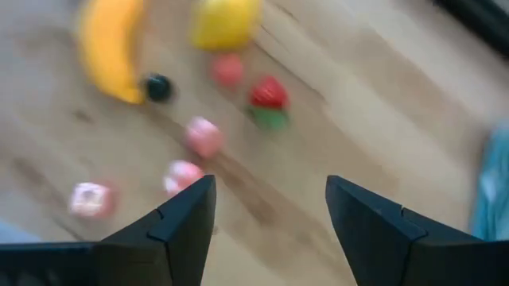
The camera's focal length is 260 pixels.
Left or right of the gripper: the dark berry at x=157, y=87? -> Left.
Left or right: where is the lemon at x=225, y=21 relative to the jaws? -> Left.
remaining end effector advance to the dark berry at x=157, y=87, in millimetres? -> 113 mm.
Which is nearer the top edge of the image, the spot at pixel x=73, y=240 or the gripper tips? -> The gripper tips.
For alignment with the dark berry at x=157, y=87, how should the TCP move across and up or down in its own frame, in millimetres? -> Left by 87 mm, up by 23 mm.
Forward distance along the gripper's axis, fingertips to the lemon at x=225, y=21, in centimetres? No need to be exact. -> 12 cm.
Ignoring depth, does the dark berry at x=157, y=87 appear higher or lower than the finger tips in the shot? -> Higher.
